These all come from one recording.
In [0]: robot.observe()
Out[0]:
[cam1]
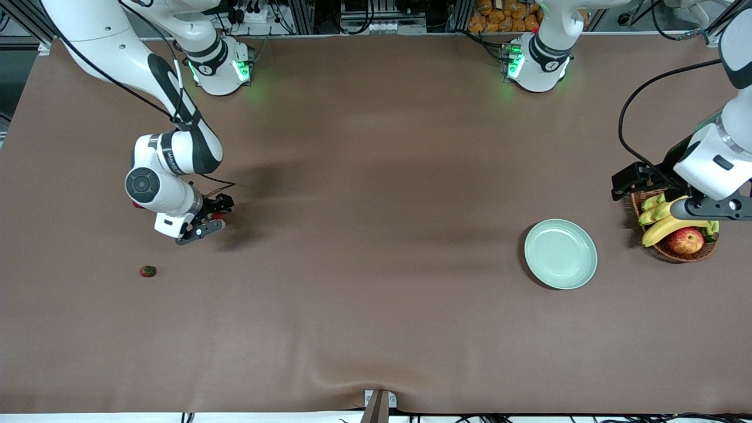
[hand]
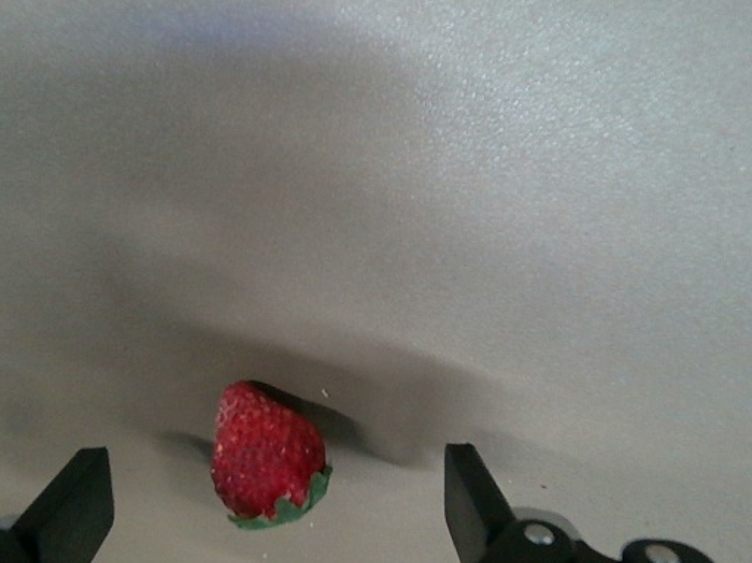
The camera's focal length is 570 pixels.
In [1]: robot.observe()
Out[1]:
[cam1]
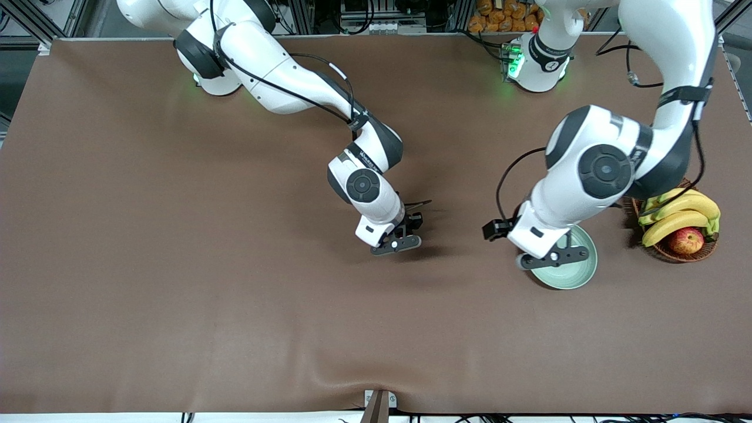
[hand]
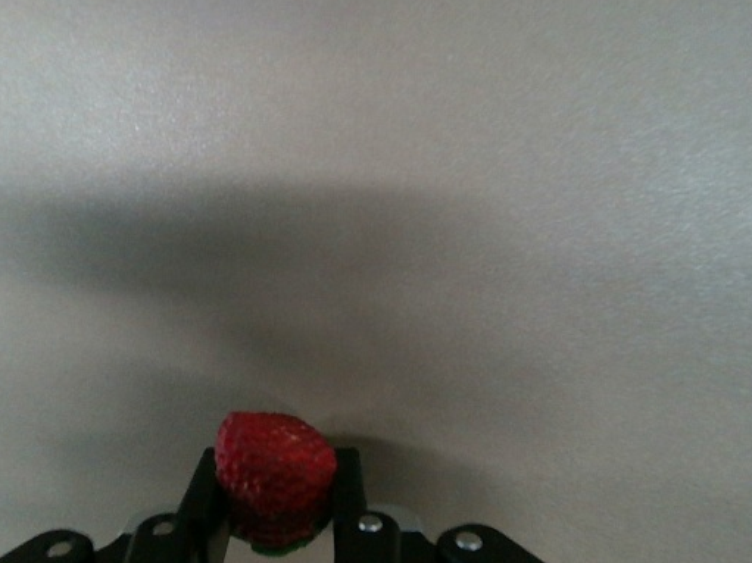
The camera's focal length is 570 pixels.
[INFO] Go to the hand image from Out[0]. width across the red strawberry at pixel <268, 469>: 3 centimeters
